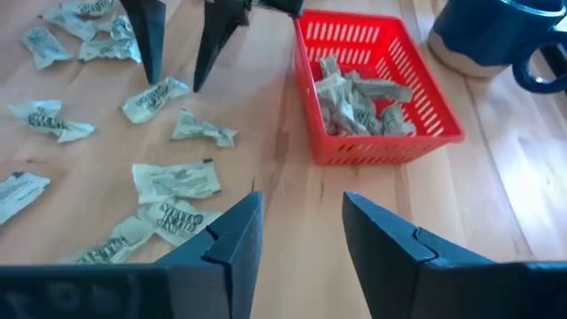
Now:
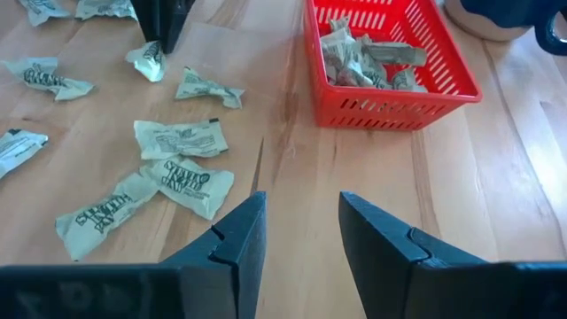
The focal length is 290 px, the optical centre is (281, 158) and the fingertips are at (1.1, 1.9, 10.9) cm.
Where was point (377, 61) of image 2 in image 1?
[366, 97]
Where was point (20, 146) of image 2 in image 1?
[24, 190]
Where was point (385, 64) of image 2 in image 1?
[374, 99]
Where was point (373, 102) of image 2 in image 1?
[365, 146]
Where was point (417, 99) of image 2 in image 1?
[404, 141]
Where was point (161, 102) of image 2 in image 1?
[158, 143]
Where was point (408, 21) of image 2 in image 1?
[392, 58]
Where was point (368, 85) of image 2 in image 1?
[361, 131]
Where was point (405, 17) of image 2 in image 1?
[389, 54]
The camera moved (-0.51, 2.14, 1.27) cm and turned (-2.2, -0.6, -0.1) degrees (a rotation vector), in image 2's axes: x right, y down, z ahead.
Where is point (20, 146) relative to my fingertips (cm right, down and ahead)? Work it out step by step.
Same point in image 1: (24, 190)
Lens distortion: small
With the camera's turn undone = (24, 190) rotated by (2.2, 0.6, 0.1) degrees = (30, 178)
Disparity in y = 178 - 146 = 32 px
Pixels from centre = 178 - 158 = 20 px
Depth = (focal length * move down - pixels from centre * move ahead) / disparity = (290 * 2.14 - 20 * 1.27) / 32 = (620.6 - 25.4) / 32 = 595.2 / 32 = 18.6 cm
Right of the camera ~ -16.9 cm
Down from the camera ~ -0.8 cm
From the fingertips = (right, down, depth) - fingertips = (-16.9, -0.8, 18.6) - (1.1, 1.9, 10.9) = (-18.0, -2.7, 7.7) cm
Between the fingers? no
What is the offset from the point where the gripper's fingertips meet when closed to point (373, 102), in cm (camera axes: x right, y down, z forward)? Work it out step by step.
Same point in image 1: (365, 146)
Lens distortion: small
With the camera's turn undone = (365, 146) rotated by (2.2, 0.6, 0.1) degrees = (369, 135)
Disparity in y = 135 - 102 = 33 px
Pixels from centre = 135 - 158 = -23 px
Depth = (focal length * move down - pixels from centre * move ahead) / disparity = (290 * 2.14 - (-23) * 1.27) / 33 = (620.6 - (-29.21)) / 33 = 649.81 / 33 = 19.7 cm
Right of the camera = (x - centre x) * depth / focal length = (373 - 281) * 19.7 / 290 = 6.2 cm
Down from the camera = (y - centre y) * depth / focal length = (102 - 158) * 19.7 / 290 = -3.8 cm
From the fingertips = (right, down, depth) - fingertips = (6.2, -3.8, 19.7) - (1.1, 1.9, 10.9) = (5.1, -5.7, 8.8) cm
Between the fingers? no
